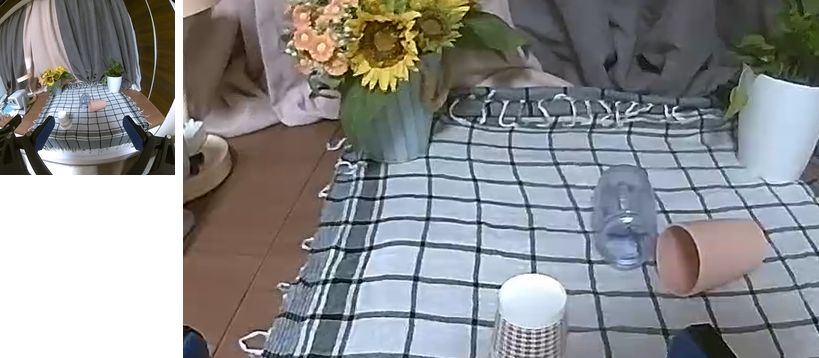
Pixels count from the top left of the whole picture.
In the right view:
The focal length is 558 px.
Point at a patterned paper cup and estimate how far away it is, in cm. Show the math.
Position in the image: (527, 354)
Endpoints: (490, 342), (566, 342)
Apparent span = 566 - 490 = 76 px
True span: about 5.8 cm
Distance from the camera = focal length * true span / apparent span = 558 * 5.8 / 76 = 42.6 cm
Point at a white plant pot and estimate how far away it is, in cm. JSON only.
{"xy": [783, 128], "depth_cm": 64.8}
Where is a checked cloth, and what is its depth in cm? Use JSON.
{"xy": [409, 246], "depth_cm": 61.1}
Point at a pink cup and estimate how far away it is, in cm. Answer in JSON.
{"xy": [710, 257], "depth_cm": 48.0}
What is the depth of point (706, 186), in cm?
69.3
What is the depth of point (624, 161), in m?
0.76
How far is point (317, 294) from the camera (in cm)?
54.7
